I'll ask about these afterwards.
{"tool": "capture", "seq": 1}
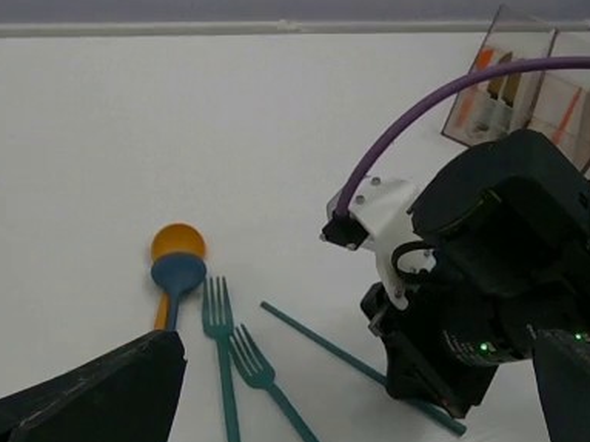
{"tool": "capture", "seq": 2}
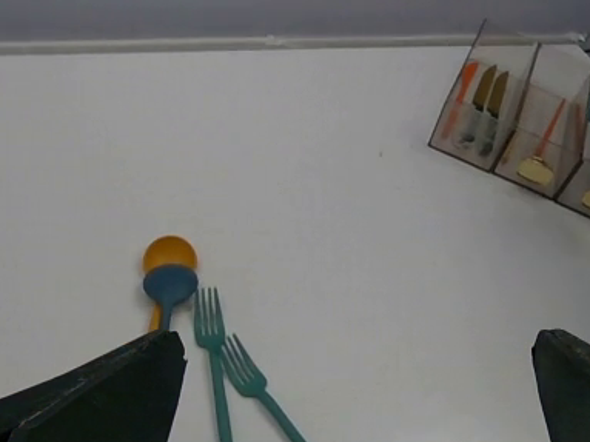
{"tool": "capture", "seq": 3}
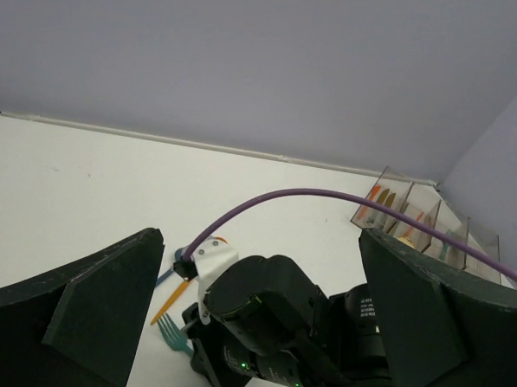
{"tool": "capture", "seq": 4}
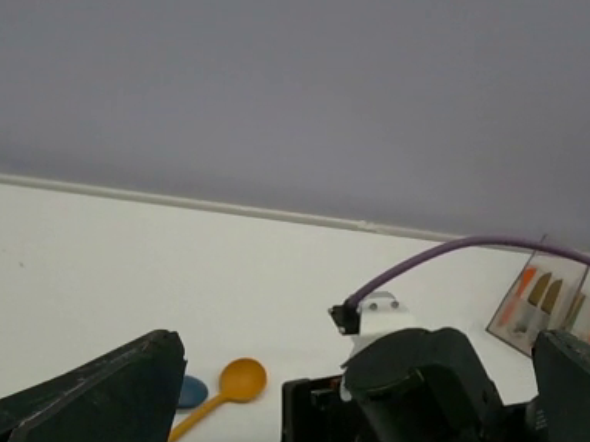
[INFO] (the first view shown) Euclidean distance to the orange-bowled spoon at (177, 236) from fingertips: 37.1 centimeters
